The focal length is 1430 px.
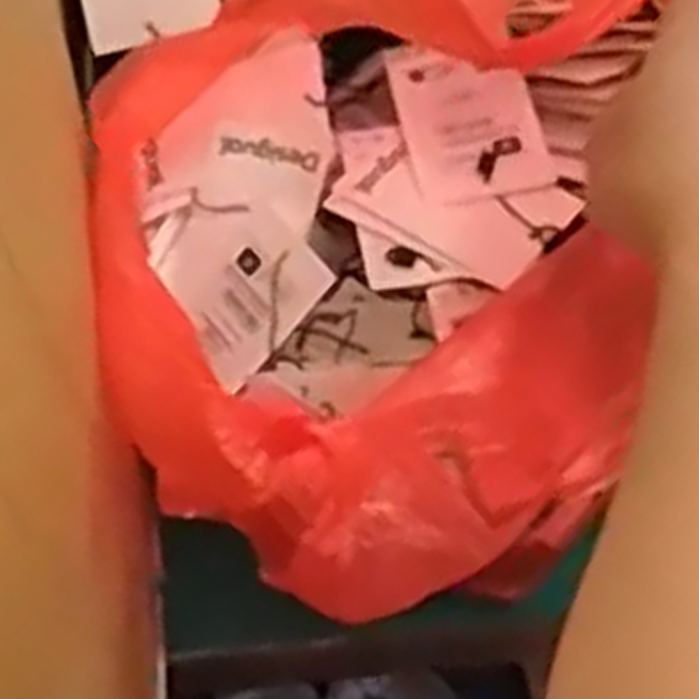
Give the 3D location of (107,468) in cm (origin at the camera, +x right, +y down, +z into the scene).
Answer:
(-8.3, 4.1, 49.1)

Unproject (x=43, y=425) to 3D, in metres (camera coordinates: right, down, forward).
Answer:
(-0.090, 0.022, 0.419)

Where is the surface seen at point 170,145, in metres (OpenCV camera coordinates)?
(-0.076, -0.087, 0.609)

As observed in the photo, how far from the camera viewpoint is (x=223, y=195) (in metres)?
0.60

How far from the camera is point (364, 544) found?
0.48m

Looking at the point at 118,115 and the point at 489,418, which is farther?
the point at 118,115

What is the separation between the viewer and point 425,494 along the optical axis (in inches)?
18.21

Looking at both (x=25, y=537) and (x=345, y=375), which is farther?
(x=345, y=375)

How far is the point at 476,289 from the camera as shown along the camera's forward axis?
1.819 ft

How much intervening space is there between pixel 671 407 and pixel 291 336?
0.813ft

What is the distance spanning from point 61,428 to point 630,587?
20.1 centimetres

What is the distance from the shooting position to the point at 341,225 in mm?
589

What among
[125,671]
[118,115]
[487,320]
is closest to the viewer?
[125,671]

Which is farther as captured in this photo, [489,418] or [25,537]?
[489,418]

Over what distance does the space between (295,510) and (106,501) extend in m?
0.07

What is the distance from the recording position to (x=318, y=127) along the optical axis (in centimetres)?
59.9

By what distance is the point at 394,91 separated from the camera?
2.025 feet

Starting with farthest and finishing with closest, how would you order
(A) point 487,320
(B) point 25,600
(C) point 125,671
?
(A) point 487,320
(C) point 125,671
(B) point 25,600

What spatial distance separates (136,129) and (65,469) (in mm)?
208

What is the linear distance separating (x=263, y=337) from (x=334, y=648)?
0.427 ft

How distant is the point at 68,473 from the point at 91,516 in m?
0.03

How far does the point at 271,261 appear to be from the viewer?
1.881 feet

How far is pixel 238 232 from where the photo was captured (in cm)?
58.9
